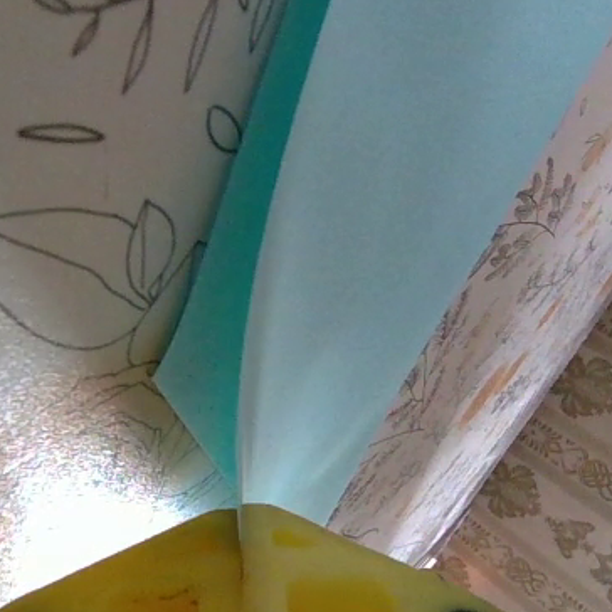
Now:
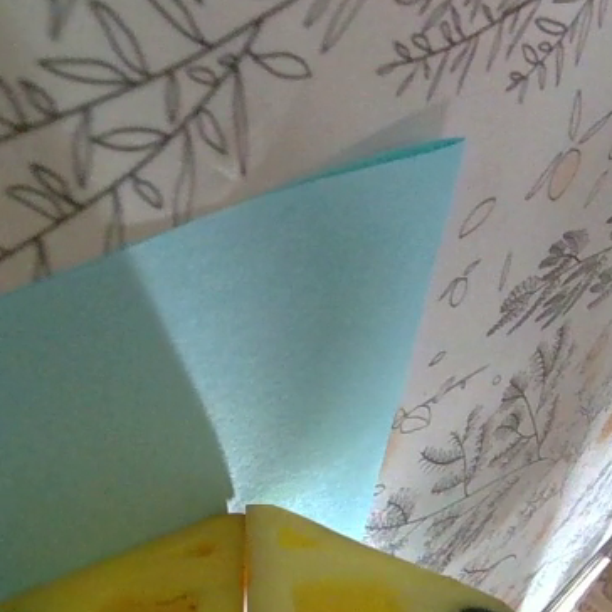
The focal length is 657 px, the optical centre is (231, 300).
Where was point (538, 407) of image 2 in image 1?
[431, 371]
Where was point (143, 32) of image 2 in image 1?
out of view
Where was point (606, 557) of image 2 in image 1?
[433, 557]
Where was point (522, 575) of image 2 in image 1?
hidden
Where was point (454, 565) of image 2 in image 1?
[337, 524]
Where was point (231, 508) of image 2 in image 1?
moved
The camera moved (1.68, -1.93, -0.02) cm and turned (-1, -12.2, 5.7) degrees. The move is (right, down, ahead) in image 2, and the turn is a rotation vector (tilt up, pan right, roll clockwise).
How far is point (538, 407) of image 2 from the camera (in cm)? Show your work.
In image 1: (431, 371)
Lens distortion: small
Without the rotation = (431, 371) rotated by (1, 12.2, -5.7) degrees = (603, 336)
Disparity in y = 336 − 407 = -71 px
Pixels from centre = 336 − 300 = 36 px
Depth = (focal length × move down − pixels from centre × move ahead) ÷ disparity = (657 × (-1.93) − 36 × (-0.02)) ÷ (-71) = (-1268.01 − (-0.72)) ÷ (-71) = -1267.29 ÷ (-71) = 17.8 cm
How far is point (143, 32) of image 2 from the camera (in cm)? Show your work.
In image 1: out of view, so can't triangulate
Estimated depth ≈ 4.7 cm
